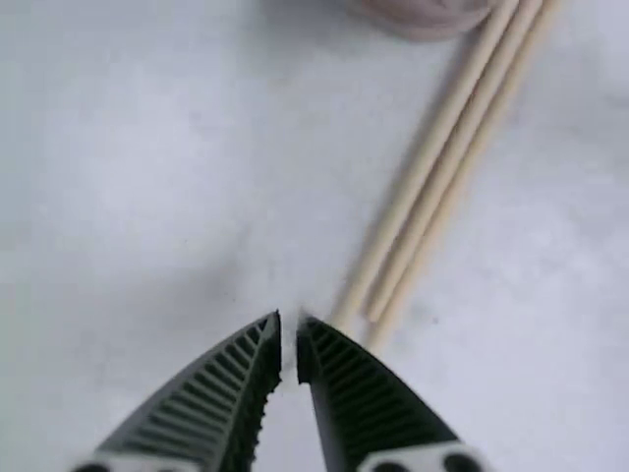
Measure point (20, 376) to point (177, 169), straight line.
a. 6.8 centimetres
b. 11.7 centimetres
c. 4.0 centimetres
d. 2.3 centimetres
b
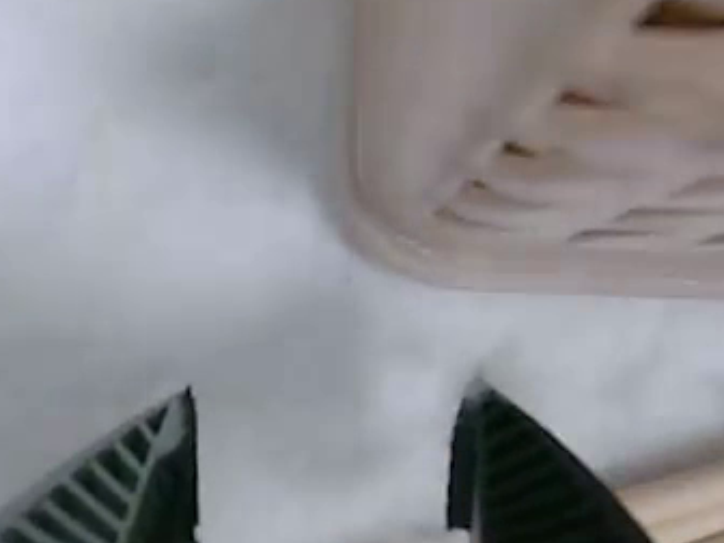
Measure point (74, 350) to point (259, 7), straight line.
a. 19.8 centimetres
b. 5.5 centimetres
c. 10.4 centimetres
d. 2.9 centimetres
b
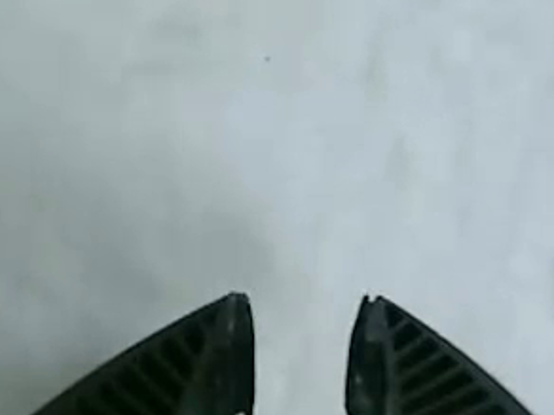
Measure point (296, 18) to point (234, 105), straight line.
2.2 centimetres
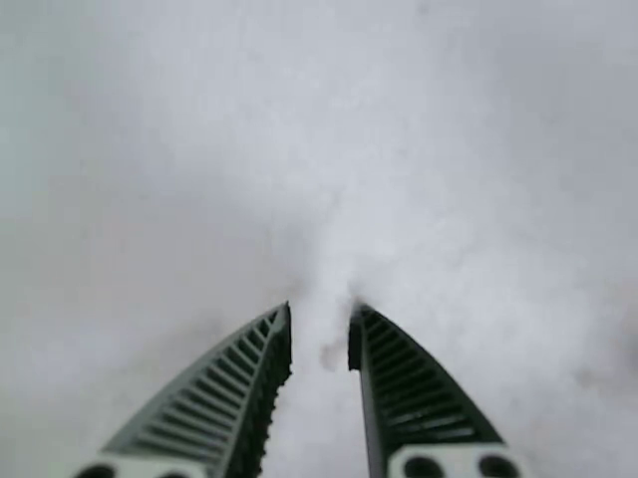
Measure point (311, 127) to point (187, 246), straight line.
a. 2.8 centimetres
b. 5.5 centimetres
b
